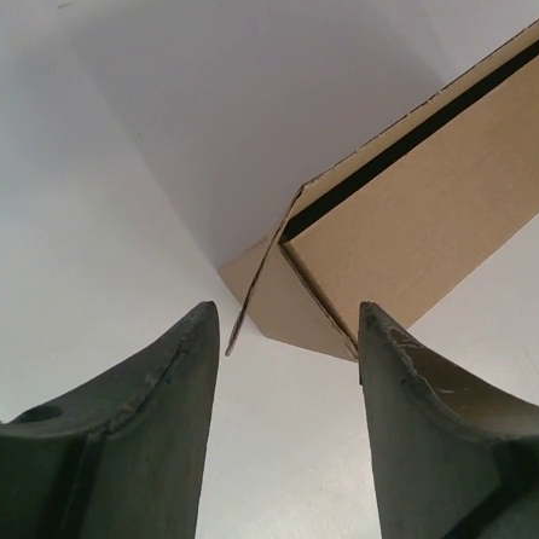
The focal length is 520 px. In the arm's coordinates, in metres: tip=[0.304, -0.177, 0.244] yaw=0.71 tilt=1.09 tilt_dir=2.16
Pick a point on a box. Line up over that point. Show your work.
Box: pixel (405, 215)
Going straight down, the gripper lands at: (220, 337)
Error right in the image ~ 0.060 m
Error up in the image ~ 0.044 m
Image right, in the arm's axes = (cos(yaw), sin(yaw)) = (cos(0.71), sin(0.71)) = (0.758, 0.652)
Image up, in the arm's axes = (-sin(yaw), cos(yaw)) = (-0.652, 0.758)
Move = error right * image right + error up * image up = 0.060 * (0.758, 0.652) + 0.044 * (-0.652, 0.758) = (0.017, 0.072) m
Target = tip + move = (0.304, -0.177) + (0.017, 0.072) = (0.321, -0.105) m
Length of the move = sqrt(0.017**2 + 0.072**2) = 0.074 m
Lined up already (within 0.02 m)? 0.074 >= 0.02, so no
